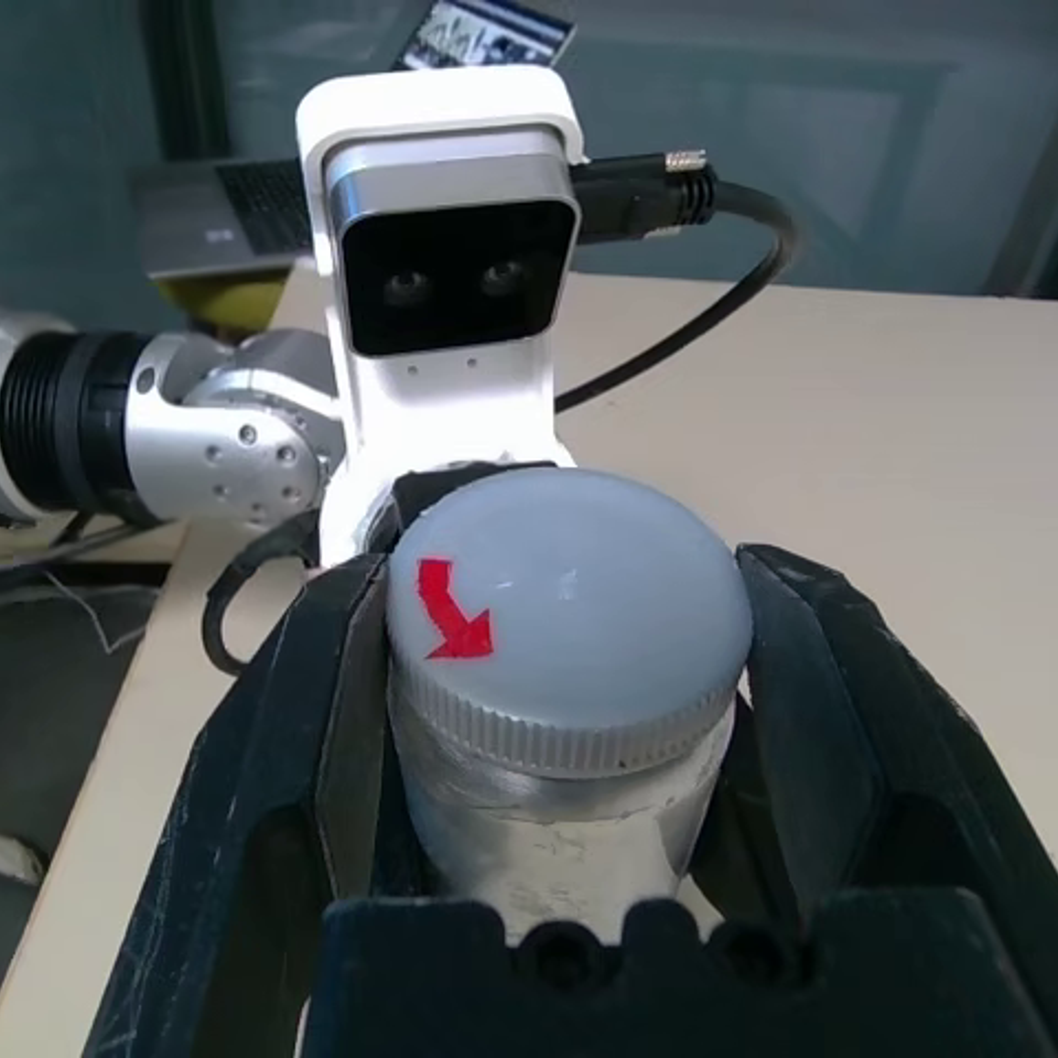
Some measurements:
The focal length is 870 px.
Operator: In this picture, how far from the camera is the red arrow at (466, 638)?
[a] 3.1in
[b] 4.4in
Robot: b
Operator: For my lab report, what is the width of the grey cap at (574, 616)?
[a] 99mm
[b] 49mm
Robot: b
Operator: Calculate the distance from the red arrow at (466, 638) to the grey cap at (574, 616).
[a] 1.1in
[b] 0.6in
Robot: b
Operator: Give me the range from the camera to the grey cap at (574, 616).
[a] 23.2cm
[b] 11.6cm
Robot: b
